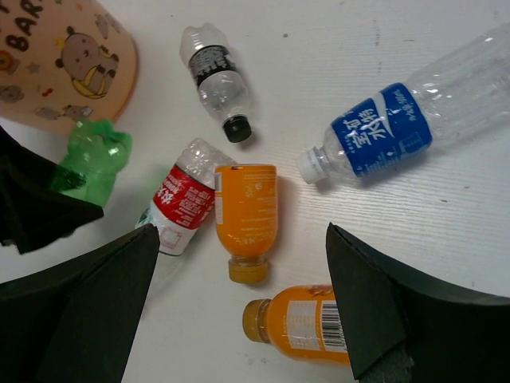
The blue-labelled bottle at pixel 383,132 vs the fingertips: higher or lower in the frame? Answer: In the frame, the blue-labelled bottle at pixel 383,132 appears higher than the fingertips.
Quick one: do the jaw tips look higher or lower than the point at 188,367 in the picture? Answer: In the picture, the jaw tips appear higher than the point at 188,367.
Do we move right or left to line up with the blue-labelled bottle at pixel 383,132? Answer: Right, that's it.
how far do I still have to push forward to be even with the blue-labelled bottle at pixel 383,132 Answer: Around 12.3 cm forward.
